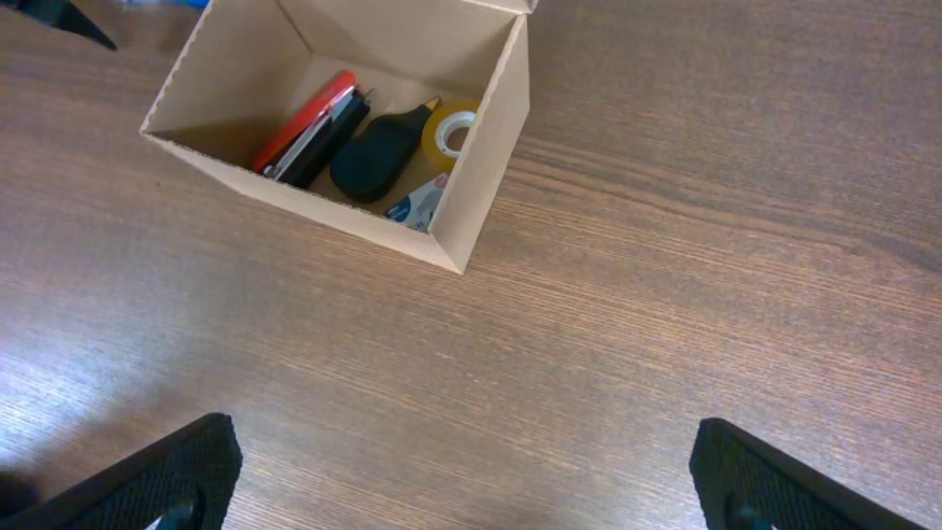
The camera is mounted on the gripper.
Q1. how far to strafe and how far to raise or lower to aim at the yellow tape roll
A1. left 0.5 inches, then up 1.0 inches

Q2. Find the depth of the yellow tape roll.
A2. roughly 13.4 inches

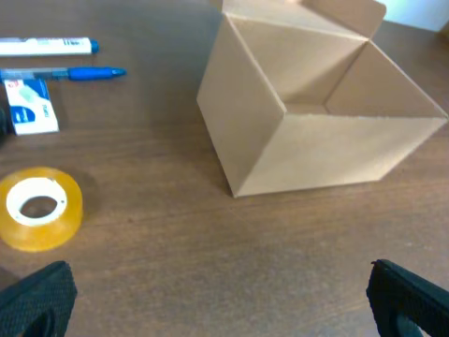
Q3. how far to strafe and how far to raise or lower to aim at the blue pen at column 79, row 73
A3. left 5.6 inches, then up 1.0 inches

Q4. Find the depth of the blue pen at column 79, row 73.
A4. roughly 11.7 inches

